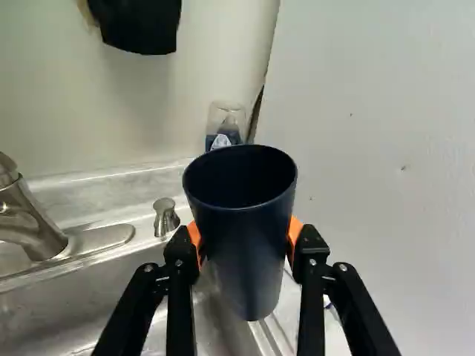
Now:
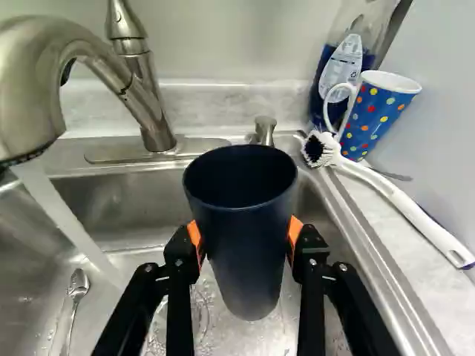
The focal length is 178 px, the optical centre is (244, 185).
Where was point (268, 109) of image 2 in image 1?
[172, 184]
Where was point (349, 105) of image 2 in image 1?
hidden
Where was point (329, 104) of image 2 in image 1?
hidden
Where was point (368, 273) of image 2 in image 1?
[257, 336]
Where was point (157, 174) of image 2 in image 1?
[48, 283]
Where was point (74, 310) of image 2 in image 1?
out of view
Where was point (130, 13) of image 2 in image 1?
out of view
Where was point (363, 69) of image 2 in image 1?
hidden
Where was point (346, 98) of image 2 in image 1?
hidden
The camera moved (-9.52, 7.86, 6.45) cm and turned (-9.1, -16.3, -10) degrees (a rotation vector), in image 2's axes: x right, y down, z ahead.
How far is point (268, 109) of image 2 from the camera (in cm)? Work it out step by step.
Match in image 1: (172, 184)
Lens distortion: small
Without the rotation = (172, 184) rotated by (9.1, 16.3, 10) degrees = (229, 149)
Shift in y = 149 - 109 = 40 px
Pixels from centre = 149 - 185 = -36 px
Depth = (focal length · move down - pixels from centre · move ahead) / shift = (178 · 7.86 - (-36) · 6.45) / 40 = (1399.08 - (-232.2)) / 40 = 1631.28 / 40 = 40.8 cm
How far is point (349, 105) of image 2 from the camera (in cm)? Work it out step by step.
Match in image 1: hidden, so can't triangulate
Depth ≈ 30.8 cm
